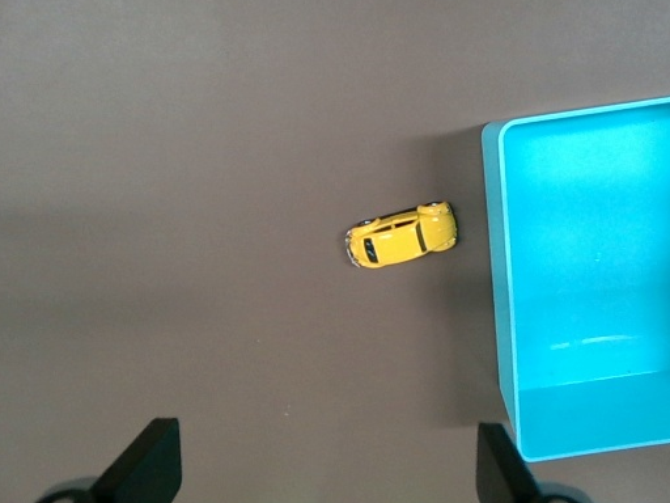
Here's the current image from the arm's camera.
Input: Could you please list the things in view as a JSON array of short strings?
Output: ["yellow toy car", "blue open container", "two dark gripper fingers", "grey-brown surface"]
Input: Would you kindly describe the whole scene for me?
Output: A small yellow toy car sits on a plain grey-brown surface, seen from above. An open, empty blue container is to its right, partly cut off by the edge of the photo. Two dark gripper fingers reach in from the bottom.
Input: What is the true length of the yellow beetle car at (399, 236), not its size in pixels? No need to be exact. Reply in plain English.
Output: Around 11 cm long.
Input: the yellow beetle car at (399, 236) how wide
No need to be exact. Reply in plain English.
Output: My estimate is 5 cm.
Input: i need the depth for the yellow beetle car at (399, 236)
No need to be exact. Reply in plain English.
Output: The yellow beetle car at (399, 236) sits about 48 cm away.
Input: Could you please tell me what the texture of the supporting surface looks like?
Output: It looks smooth and plain, with a few tiny pale specks.
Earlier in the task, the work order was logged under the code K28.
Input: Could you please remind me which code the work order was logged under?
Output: It was K28.
